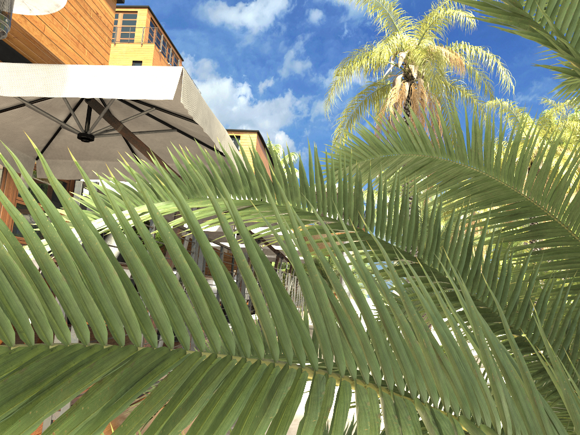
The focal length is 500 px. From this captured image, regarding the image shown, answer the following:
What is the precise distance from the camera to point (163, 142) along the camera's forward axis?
5.01 metres

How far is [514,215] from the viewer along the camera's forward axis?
1940 millimetres

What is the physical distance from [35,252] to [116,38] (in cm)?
3568

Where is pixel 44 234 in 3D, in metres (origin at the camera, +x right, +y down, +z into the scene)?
(-0.29, 0.03, 0.59)

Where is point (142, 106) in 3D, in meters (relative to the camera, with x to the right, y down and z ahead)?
(-1.29, -0.89, 4.39)

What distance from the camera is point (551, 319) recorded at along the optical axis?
4.57ft

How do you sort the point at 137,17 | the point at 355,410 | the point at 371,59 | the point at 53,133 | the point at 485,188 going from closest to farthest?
the point at 485,188
the point at 53,133
the point at 355,410
the point at 371,59
the point at 137,17

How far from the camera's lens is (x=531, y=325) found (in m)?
1.38

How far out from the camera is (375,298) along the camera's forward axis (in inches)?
29.0

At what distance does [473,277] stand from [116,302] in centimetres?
113

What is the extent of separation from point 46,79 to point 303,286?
2902 millimetres

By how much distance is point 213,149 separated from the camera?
16.4 feet

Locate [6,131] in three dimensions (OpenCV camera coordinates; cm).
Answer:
(-266, -72, 471)

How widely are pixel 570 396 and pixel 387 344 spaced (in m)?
0.37

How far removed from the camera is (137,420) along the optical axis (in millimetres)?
434

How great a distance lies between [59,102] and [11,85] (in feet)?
4.90

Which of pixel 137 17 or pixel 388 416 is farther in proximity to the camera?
pixel 137 17

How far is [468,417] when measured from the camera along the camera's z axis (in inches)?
26.3

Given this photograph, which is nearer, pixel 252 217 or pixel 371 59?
pixel 252 217

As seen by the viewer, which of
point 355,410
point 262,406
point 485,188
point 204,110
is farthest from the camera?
point 355,410

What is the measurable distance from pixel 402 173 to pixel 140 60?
102 feet

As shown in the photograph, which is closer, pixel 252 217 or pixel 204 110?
pixel 252 217

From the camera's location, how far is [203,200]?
5.47 feet
